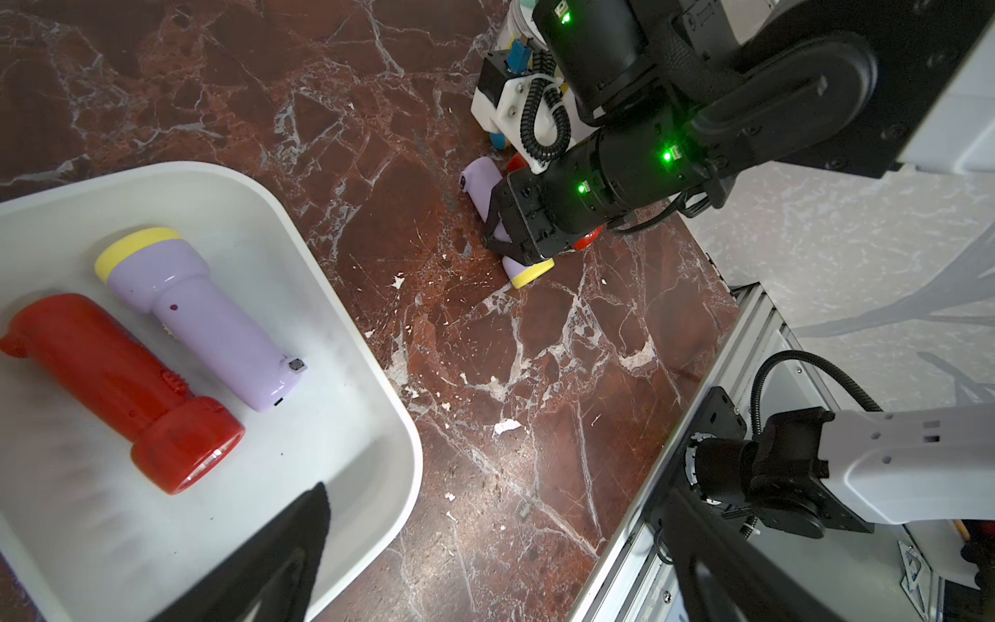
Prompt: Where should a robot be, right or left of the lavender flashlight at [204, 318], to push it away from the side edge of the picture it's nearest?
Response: Left.

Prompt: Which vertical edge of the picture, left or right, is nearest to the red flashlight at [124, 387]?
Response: Left.

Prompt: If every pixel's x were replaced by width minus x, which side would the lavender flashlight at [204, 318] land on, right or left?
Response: Right.

